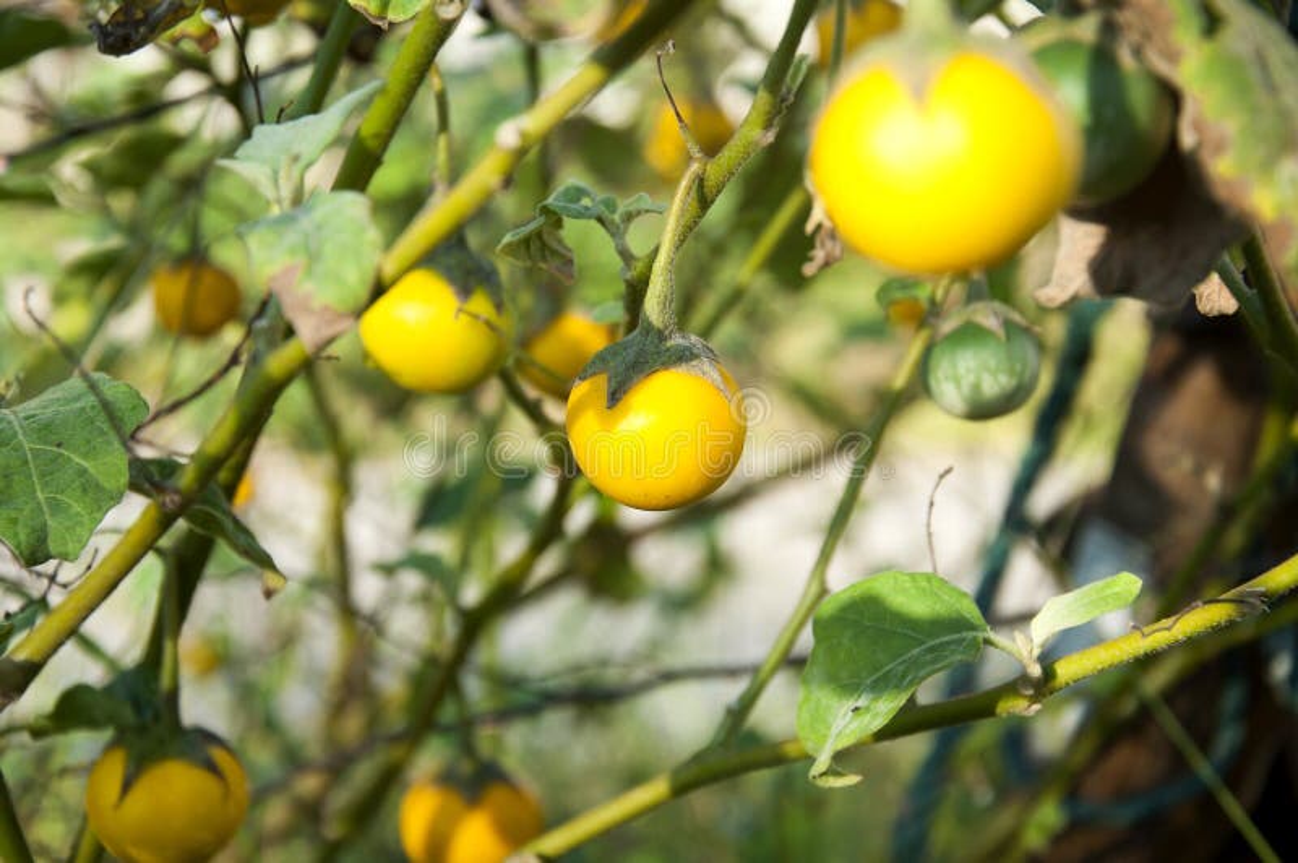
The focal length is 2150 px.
Judging by the image, how wide do you think the round yellow fruit near (943, 163) is?
Answer:
about 29 mm
Could you tell me the width of the small yellow fruit near (657, 437)?
Answer:
about 26 mm
Could you check which is nearer to the camera, the fruit stalk near (667, 255) or the plant stem near (831, 539)?
Answer:
the fruit stalk
What's the overall length of the fruit stalk near (667, 255)?
Answer:
about 26 mm
